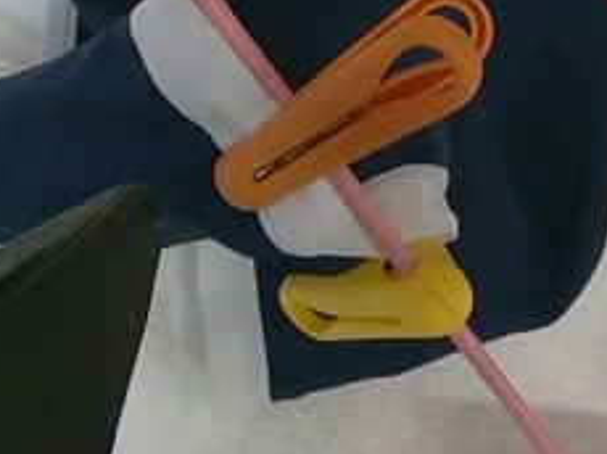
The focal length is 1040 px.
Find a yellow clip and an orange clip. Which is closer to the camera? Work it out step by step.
Yellow clip: at (373, 302), depth ≈ 21.1 cm
Orange clip: at (362, 104), depth ≈ 17.9 cm
Comparison: 17.9 < 21.1
Answer: orange clip
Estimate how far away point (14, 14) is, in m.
0.283
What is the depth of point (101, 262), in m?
0.127
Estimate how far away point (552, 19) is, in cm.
31.1
